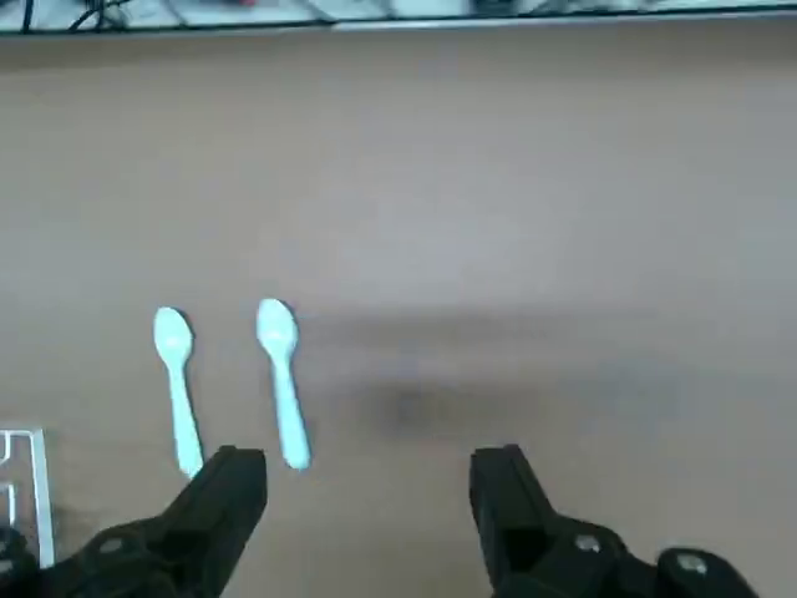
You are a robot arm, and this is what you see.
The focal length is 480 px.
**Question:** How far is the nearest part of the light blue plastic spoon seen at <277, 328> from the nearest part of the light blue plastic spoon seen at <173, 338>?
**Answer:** approximately 2.4 inches

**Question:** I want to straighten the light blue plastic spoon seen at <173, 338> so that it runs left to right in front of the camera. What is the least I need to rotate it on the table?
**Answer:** approximately 82°

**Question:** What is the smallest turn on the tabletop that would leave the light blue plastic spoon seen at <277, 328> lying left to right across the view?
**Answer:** approximately 85°

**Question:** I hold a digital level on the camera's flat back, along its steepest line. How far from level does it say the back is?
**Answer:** approximately 4°

